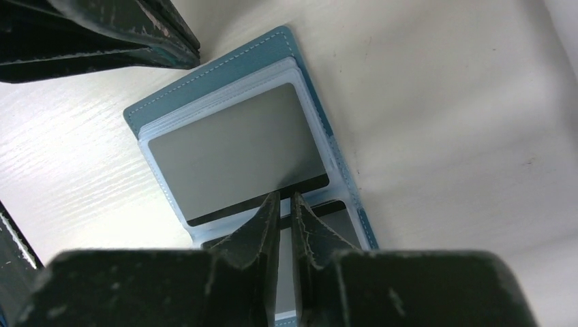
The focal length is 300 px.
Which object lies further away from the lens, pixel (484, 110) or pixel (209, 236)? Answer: pixel (209, 236)
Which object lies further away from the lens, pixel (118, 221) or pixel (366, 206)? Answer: pixel (118, 221)
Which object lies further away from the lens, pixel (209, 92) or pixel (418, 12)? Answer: pixel (209, 92)
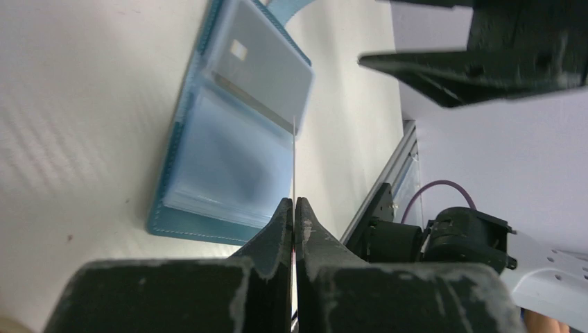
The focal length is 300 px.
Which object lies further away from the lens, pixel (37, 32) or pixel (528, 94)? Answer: pixel (528, 94)
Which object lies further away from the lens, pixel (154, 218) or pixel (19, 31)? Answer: pixel (154, 218)
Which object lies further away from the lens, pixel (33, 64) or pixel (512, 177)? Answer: pixel (512, 177)
